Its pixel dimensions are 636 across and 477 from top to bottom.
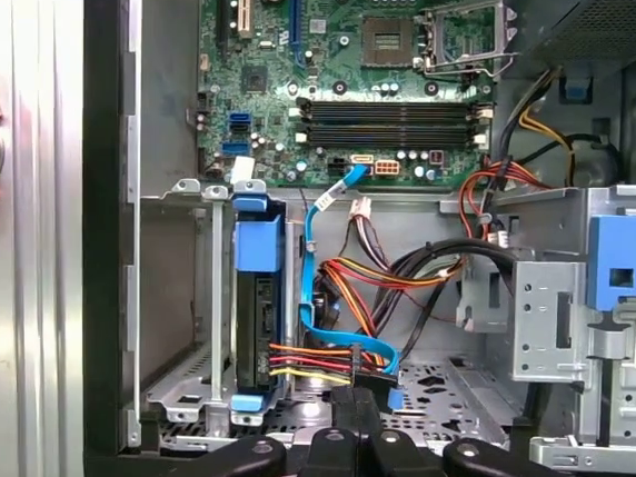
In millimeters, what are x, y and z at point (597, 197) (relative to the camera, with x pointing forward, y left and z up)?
(217, -140, 21)

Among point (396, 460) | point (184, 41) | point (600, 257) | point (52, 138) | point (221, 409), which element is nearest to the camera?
point (396, 460)

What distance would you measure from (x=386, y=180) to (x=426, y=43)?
0.383 ft

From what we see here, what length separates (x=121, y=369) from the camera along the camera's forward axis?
8.89 inches

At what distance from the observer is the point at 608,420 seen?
22.0 cm

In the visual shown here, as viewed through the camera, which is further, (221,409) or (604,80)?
(604,80)

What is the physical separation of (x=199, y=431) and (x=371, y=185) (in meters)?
0.234

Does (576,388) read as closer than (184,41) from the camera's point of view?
Yes

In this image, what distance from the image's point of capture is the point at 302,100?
1.147ft

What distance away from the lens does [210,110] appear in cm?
37.1

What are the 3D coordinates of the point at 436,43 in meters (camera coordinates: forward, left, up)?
(0.354, -0.096, 0.158)

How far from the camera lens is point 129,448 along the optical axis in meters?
0.230

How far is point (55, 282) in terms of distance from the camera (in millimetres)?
408

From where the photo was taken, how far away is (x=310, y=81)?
1.212 feet

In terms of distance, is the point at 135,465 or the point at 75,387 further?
the point at 75,387

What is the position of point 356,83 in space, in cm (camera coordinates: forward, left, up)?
(36.7, -3.2, 12.9)

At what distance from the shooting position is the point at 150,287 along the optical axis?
295 mm

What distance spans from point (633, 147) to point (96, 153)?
0.384m

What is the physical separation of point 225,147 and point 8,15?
0.805 feet

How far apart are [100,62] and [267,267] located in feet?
0.435

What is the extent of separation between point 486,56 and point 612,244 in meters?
0.195

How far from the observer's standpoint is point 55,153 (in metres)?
0.404

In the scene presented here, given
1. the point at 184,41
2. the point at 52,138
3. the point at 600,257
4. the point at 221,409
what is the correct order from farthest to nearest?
1. the point at 52,138
2. the point at 184,41
3. the point at 221,409
4. the point at 600,257
